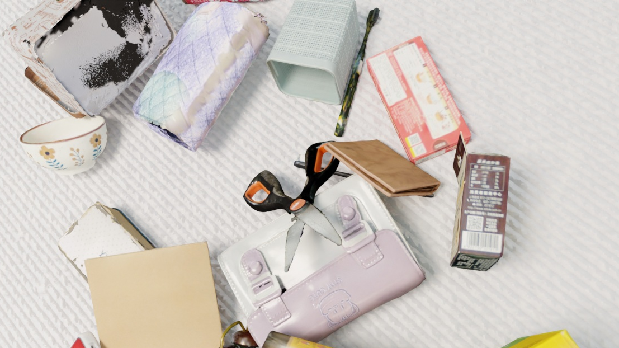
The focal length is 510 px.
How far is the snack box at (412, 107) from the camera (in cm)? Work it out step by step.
Edge pixels: (394, 46), (444, 153)
Real size ≈ 14.8 cm
Size in pixels = √((444 - 394)² + (153 - 46)²) = 118 px
Distance from the camera = focal length × real size / size in pixels = 510 × 14.8 / 118 = 64.0 cm
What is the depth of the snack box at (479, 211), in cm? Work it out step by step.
Edge pixels: (461, 136), (453, 266)
Real size ≈ 14.0 cm
Size in pixels = √((461 - 453)² + (266 - 136)²) = 130 px
Distance from the camera = focal length × real size / size in pixels = 510 × 14.0 / 130 = 54.9 cm
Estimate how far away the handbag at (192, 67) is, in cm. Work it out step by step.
Edge pixels: (242, 5), (162, 135)
Real size ≈ 20.4 cm
Size in pixels = √((242 - 162)² + (135 - 5)²) = 153 px
Distance from the camera = focal length × real size / size in pixels = 510 × 20.4 / 153 = 68.0 cm
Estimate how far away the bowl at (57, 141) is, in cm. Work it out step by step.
Edge pixels: (22, 147), (107, 130)
Real size ≈ 12.2 cm
Size in pixels = √((107 - 22)² + (147 - 130)²) = 87 px
Distance from the camera = focal length × real size / size in pixels = 510 × 12.2 / 87 = 71.5 cm
